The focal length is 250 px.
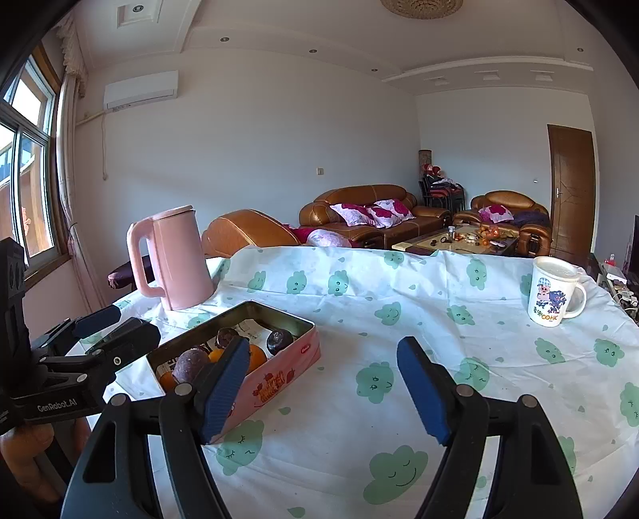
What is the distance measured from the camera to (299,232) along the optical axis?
174.9 centimetres

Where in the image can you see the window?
(28, 168)

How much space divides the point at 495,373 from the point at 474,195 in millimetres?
4453

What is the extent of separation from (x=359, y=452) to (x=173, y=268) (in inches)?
18.93

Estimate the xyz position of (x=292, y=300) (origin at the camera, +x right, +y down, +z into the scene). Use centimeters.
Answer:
(-5.9, 5.0, 47.6)

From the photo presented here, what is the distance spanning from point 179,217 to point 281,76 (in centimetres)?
298.9

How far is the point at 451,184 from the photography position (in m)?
3.614

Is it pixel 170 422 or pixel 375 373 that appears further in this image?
pixel 375 373

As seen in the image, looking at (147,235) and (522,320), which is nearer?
(522,320)

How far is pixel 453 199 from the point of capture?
11.751 ft

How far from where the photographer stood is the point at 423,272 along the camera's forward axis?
1.457 ft

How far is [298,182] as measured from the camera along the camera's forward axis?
281.2cm

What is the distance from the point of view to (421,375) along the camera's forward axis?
8.4cm

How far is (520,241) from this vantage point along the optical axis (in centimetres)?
225.1

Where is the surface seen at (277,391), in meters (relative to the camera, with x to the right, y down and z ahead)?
(-0.052, 0.135, 0.257)

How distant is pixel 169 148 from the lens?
1.833m

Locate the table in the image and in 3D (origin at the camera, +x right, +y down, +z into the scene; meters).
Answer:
[439, 310], at (0.195, 0.060, 0.376)

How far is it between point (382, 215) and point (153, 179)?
256.9 cm
